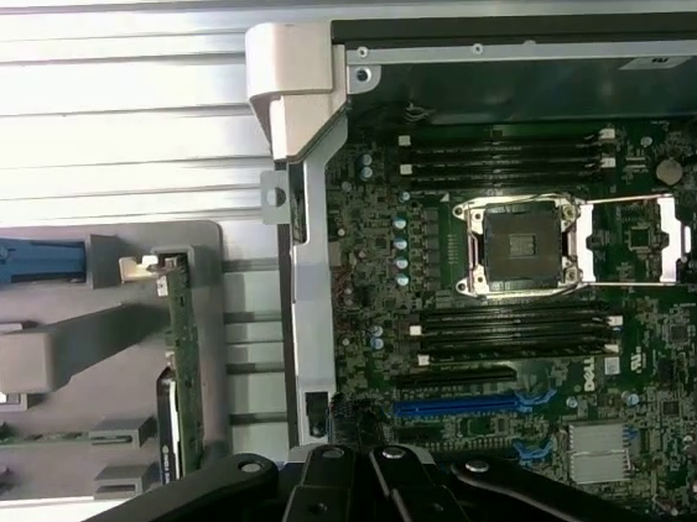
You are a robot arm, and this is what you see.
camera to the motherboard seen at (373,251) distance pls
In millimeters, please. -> 359 millimetres
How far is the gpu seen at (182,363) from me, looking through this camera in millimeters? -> 300 millimetres
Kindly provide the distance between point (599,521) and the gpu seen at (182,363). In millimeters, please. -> 263 millimetres
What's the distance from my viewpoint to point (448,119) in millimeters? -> 344 millimetres
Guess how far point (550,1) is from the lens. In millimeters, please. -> 385 millimetres
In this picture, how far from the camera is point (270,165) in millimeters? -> 373 millimetres
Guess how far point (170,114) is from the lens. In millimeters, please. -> 368 millimetres
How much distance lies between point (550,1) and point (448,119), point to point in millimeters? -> 142 millimetres
